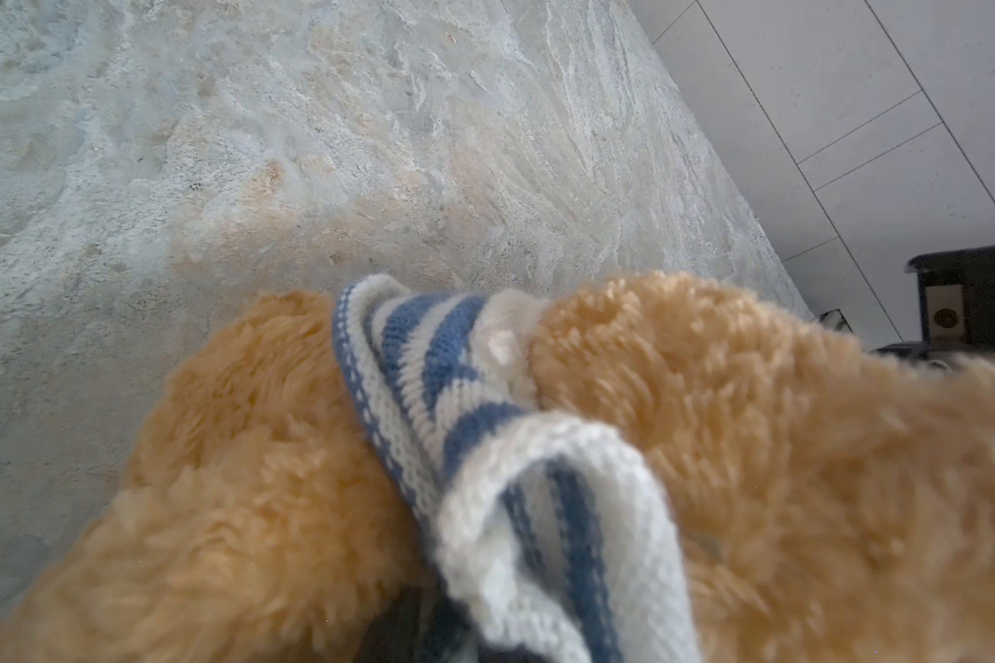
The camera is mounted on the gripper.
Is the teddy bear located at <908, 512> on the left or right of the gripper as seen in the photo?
right

